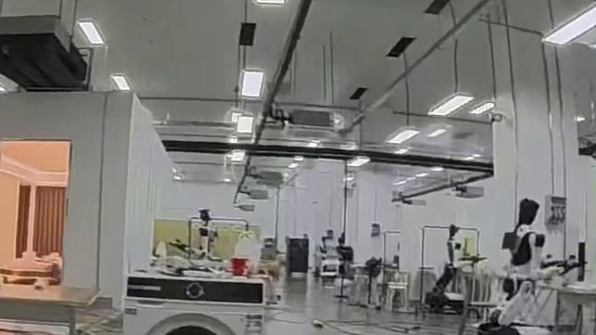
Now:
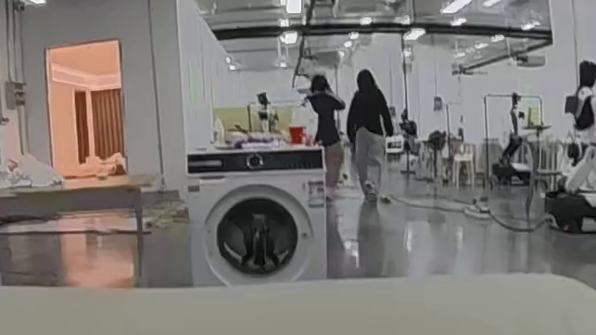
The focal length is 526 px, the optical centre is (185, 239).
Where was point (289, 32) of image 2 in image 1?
[237, 150]
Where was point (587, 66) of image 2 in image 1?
[527, 204]
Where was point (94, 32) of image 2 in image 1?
[47, 129]
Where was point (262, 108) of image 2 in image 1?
[203, 224]
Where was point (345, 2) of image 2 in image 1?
[294, 126]
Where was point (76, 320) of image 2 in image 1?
out of view
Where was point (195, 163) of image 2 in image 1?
[134, 286]
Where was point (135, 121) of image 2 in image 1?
[76, 222]
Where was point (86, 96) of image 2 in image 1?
[31, 191]
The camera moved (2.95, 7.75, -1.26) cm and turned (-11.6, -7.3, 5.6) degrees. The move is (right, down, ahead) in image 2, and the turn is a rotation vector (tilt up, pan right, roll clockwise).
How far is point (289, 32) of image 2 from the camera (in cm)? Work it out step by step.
Match in image 1: (237, 150)
Lens distortion: too large to triangulate
Depth ≈ 825.4 cm
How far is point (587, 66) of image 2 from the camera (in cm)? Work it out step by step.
Match in image 1: (527, 204)
Lens distortion: too large to triangulate
Depth ≈ 376.9 cm
